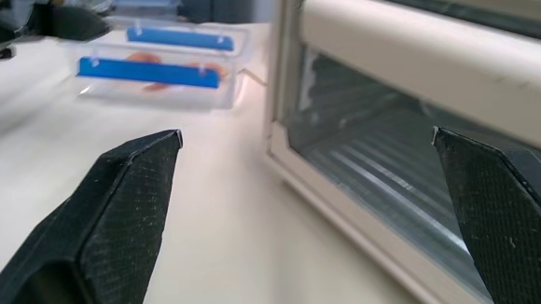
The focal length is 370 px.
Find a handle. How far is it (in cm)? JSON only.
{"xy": [439, 69], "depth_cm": 13.8}
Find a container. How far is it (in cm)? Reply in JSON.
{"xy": [168, 63], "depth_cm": 39.3}
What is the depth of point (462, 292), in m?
0.189
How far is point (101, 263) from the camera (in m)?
0.059
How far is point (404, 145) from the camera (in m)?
0.318
